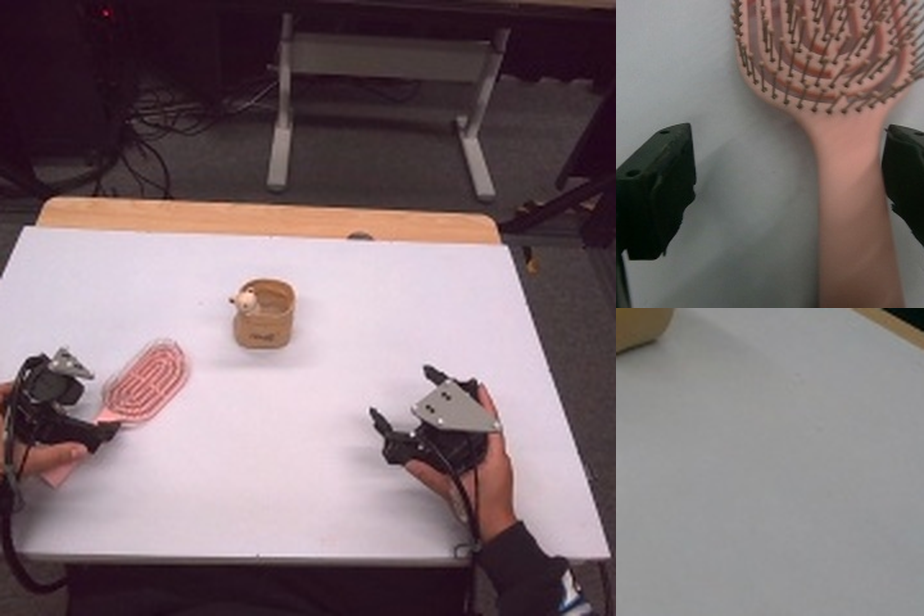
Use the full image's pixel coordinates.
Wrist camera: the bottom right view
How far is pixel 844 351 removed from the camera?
0.351 meters

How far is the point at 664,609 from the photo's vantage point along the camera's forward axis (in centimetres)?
15.8

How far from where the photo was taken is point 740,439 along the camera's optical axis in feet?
0.783

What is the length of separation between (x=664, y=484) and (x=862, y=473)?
9.2cm

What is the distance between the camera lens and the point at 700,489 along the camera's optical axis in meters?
0.205

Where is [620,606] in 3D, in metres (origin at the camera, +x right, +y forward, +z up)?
(-0.042, 0.154, -0.041)

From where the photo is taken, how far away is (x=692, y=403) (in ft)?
0.819

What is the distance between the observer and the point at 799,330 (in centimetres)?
35.4

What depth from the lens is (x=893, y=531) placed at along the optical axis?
0.226m

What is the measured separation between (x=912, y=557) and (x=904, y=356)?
195 mm

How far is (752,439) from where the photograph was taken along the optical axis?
0.795ft

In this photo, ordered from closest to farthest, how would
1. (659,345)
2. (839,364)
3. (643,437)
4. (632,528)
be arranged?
(632,528) → (643,437) → (659,345) → (839,364)

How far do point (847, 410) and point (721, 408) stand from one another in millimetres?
71

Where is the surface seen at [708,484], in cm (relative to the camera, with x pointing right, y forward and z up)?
(-2.3, 20.9, -0.8)

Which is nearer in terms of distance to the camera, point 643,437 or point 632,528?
point 632,528

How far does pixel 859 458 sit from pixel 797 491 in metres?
0.048

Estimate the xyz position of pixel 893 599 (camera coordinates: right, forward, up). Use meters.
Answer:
(0.043, 0.195, -0.047)

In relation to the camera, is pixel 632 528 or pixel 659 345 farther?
pixel 659 345

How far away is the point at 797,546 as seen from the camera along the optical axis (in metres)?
0.199

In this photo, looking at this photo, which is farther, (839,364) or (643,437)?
(839,364)

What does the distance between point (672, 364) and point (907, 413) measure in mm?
129

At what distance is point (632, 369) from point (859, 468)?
0.110 meters

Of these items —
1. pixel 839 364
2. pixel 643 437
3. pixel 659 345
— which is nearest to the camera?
pixel 643 437
